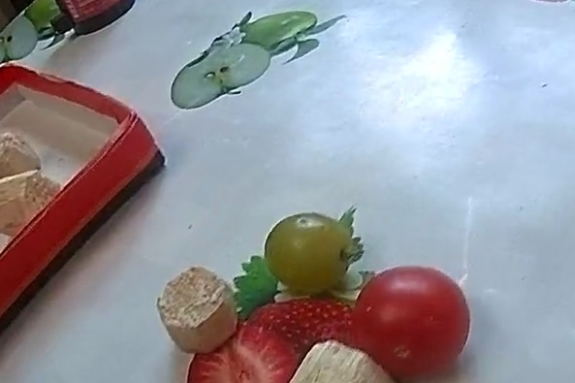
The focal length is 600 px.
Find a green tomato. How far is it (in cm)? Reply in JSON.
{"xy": [308, 253], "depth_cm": 18.3}
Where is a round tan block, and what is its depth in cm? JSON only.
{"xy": [195, 309], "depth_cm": 18.2}
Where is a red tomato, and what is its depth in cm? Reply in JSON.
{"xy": [413, 321], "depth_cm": 15.2}
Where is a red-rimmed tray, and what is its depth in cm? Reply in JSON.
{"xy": [69, 217], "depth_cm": 22.5}
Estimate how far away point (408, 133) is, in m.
0.235
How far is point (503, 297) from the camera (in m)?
0.179
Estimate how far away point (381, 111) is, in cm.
24.7
